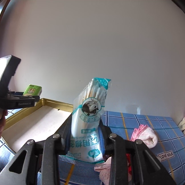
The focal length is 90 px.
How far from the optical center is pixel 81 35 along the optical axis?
1.123 ft

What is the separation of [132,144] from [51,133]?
0.260 meters

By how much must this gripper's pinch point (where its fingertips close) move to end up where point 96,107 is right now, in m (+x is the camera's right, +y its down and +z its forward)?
(0.016, -0.027, -0.032)

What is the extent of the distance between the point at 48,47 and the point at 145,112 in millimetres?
639

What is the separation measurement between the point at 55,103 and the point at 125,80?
0.344 m

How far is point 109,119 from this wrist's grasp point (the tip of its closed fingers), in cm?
27.1

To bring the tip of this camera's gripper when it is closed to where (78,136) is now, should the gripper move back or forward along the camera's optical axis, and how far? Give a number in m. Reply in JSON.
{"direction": "back", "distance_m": 0.044}

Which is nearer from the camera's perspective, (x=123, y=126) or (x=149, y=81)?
(x=123, y=126)

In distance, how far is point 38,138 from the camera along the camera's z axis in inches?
8.10

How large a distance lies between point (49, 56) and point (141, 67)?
0.463m

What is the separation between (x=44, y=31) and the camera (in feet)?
1.119

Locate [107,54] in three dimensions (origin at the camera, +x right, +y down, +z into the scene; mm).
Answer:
(68, -170, 362)

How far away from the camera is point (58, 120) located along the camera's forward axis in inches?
12.43

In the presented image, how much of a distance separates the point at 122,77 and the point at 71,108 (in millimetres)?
270

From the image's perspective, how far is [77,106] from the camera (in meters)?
0.097

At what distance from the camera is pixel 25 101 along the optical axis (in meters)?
0.113

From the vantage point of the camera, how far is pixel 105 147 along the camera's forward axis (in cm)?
6.4

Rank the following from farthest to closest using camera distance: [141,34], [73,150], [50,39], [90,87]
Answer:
[50,39]
[141,34]
[90,87]
[73,150]

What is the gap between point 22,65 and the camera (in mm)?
409

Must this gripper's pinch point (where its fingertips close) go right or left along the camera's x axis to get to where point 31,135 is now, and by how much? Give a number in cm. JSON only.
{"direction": "left", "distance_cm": 18.6}

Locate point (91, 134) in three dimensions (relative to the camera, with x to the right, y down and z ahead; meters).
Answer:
(0.000, 0.045, 0.086)

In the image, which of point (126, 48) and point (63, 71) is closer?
point (126, 48)

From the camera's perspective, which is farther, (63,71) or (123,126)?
(63,71)

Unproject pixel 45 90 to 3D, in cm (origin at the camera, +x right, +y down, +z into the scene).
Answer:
(-26.6, -1.7, 44.4)

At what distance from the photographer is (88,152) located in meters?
0.074

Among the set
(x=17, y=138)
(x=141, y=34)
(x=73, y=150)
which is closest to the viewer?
(x=73, y=150)

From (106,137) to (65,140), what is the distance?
0.039 m
